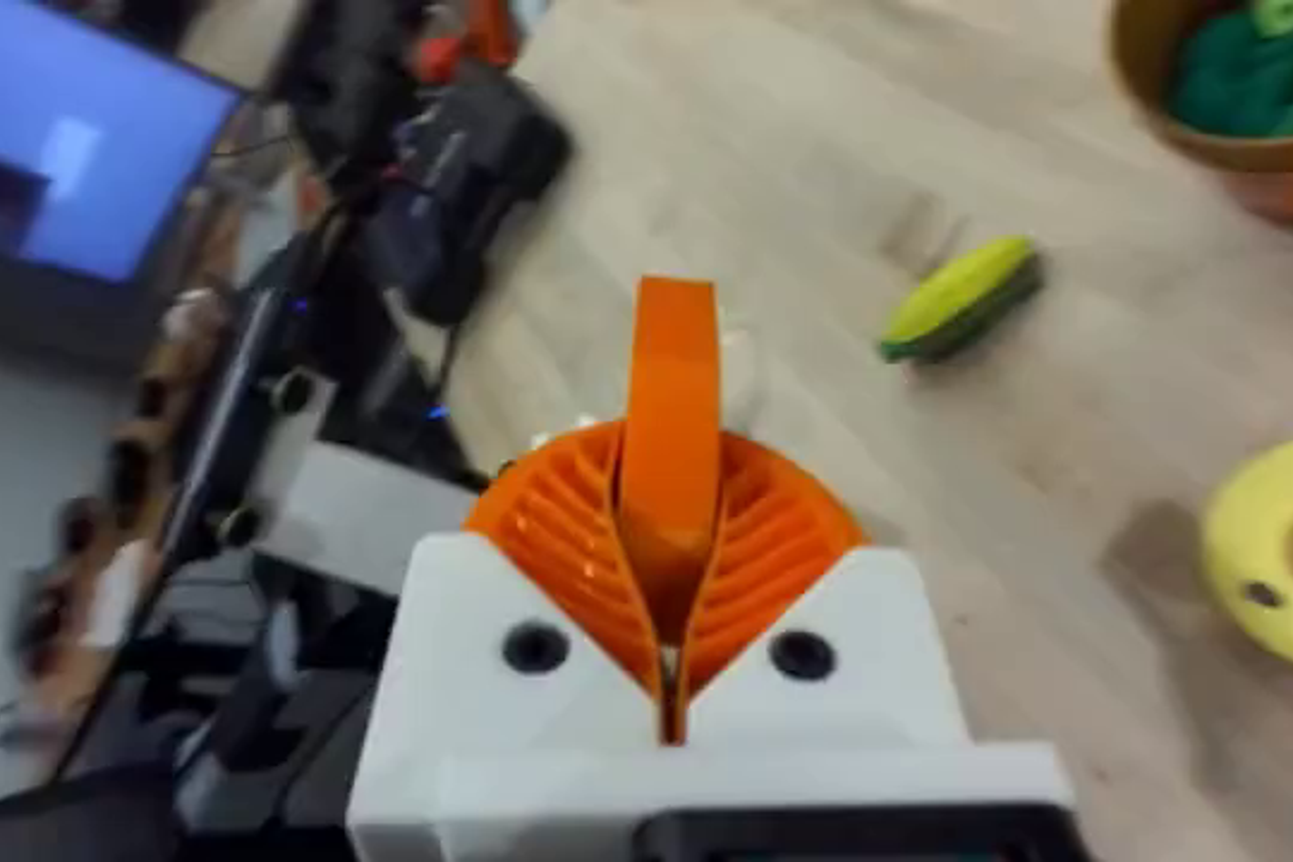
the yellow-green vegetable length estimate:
4 in
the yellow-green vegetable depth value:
18 in
